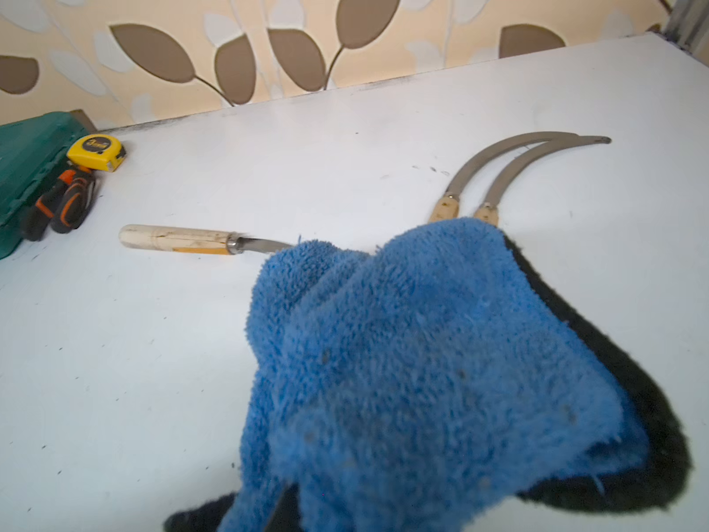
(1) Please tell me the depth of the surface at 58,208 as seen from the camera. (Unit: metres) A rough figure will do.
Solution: 0.36
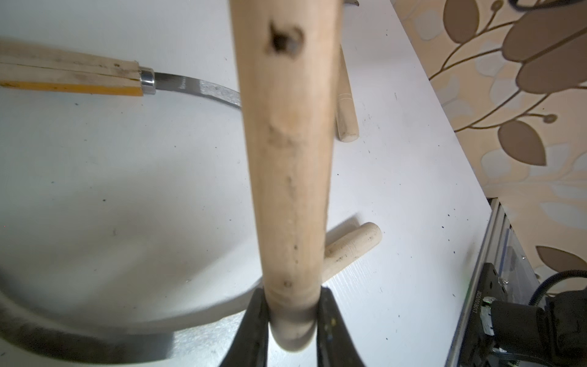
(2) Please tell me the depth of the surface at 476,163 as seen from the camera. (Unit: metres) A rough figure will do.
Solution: 0.51
